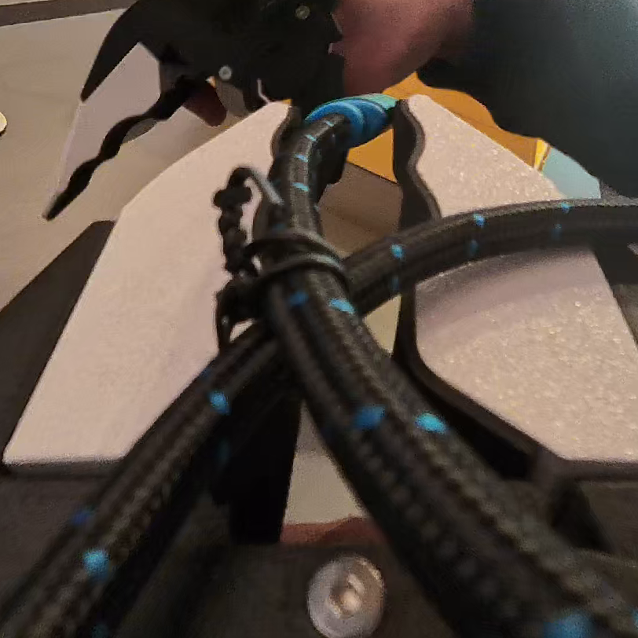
Comparing the surface at column 616, row 464 with the surface at column 413, row 220, the nearer to the camera is the surface at column 616, row 464.
Straight-line distance, the surface at column 616, row 464 to the surface at column 488, row 604: 2.2 cm.
The surface at column 27, row 406 lies at roughly 7.3 cm from the camera.
From the lens, the surface at column 488, row 604 is about 5.4 cm away.
Between the surface at column 281, row 484 and the surface at column 288, row 242, the greater distance from the camera belongs to the surface at column 281, row 484.
distance from the surface at column 464, row 409 to the surface at column 281, row 484 is roughly 10.8 cm
The 3D distance between the surface at column 413, row 220 and the surface at column 288, row 242 comes to 3.1 cm.
